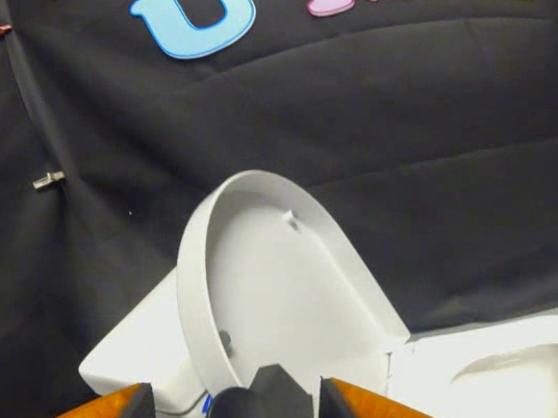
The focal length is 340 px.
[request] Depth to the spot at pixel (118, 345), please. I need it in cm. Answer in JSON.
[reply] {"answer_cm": 27.5}
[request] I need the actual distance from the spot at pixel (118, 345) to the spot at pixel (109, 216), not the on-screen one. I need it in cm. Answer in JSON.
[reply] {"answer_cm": 91.7}
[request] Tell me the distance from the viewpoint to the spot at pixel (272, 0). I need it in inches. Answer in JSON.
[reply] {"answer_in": 28.3}
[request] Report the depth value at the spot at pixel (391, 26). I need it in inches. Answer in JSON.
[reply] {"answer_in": 27.1}
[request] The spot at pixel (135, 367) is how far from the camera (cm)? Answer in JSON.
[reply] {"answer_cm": 22.9}
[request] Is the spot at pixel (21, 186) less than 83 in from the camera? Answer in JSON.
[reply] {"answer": true}
